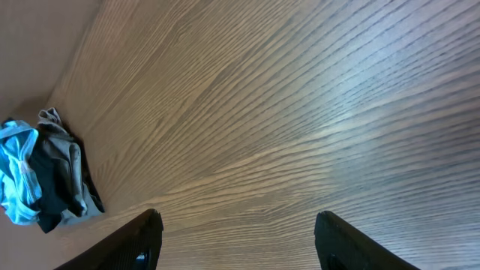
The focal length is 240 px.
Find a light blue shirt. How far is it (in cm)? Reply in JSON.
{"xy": [20, 190], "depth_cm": 54.3}
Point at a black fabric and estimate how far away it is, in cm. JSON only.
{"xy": [52, 203], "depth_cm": 57.0}
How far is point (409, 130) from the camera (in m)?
0.219
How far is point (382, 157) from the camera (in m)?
0.236
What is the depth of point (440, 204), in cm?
21.6
